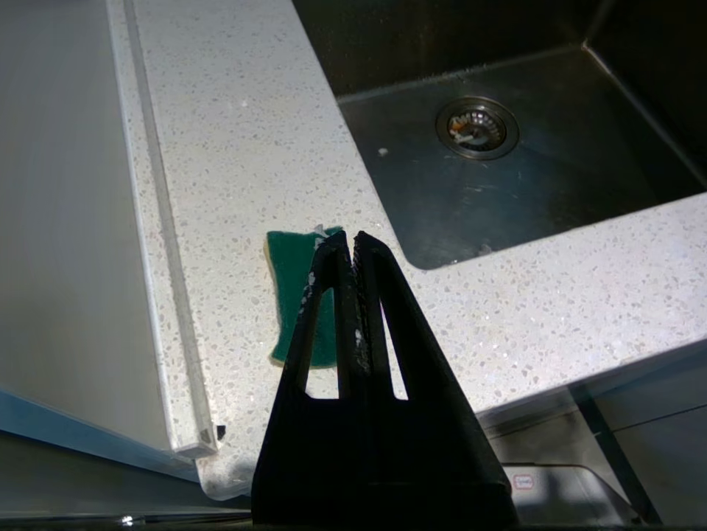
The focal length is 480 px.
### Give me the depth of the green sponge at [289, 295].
The camera is separated from the green sponge at [289, 295] by 0.318 meters.

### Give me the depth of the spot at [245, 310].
The camera is separated from the spot at [245, 310] by 0.318 meters.

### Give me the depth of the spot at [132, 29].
The camera is separated from the spot at [132, 29] by 0.437 meters.

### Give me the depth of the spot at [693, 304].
The camera is separated from the spot at [693, 304] by 0.344 meters.

